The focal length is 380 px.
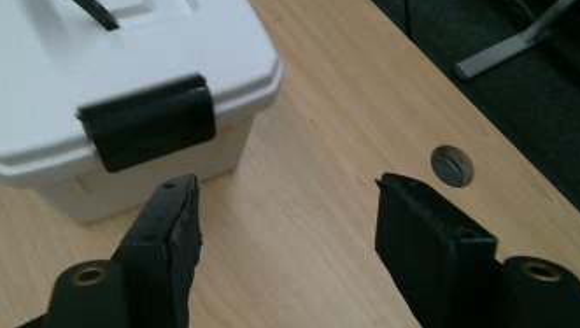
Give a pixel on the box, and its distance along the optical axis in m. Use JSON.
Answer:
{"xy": [53, 62], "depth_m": 0.196}

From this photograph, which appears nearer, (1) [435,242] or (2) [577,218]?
(1) [435,242]

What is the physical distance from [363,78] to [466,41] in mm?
1240

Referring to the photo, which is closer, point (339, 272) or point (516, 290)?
point (516, 290)

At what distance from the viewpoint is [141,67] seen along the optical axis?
206mm

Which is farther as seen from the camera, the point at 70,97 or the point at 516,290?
the point at 70,97

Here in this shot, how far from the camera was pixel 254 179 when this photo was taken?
35.3 centimetres

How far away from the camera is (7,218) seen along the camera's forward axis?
0.293 meters

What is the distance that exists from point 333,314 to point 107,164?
0.725 ft

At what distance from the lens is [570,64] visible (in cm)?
154.5

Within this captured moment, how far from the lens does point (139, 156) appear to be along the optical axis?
7.75 inches

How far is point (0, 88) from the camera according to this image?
7.26 inches

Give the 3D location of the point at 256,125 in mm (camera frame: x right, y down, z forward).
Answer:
(-34, -38, 378)

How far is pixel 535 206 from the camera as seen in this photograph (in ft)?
1.340

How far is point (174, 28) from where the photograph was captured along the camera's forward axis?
8.72 inches

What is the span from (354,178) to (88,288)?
1.087ft

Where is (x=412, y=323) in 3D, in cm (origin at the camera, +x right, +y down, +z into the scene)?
(10.3, 13.5, 32.8)

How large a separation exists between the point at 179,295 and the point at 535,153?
1.502m
